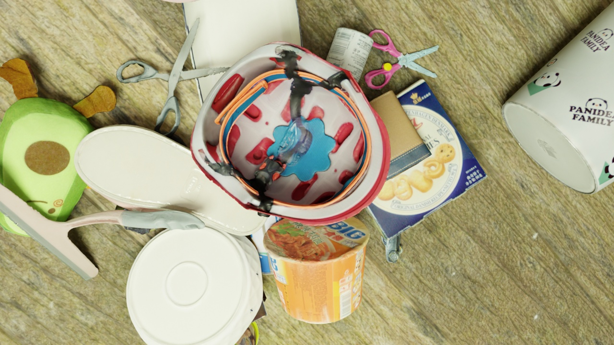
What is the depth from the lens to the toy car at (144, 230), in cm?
65.7
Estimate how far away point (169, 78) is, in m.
0.617
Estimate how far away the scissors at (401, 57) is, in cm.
68.8
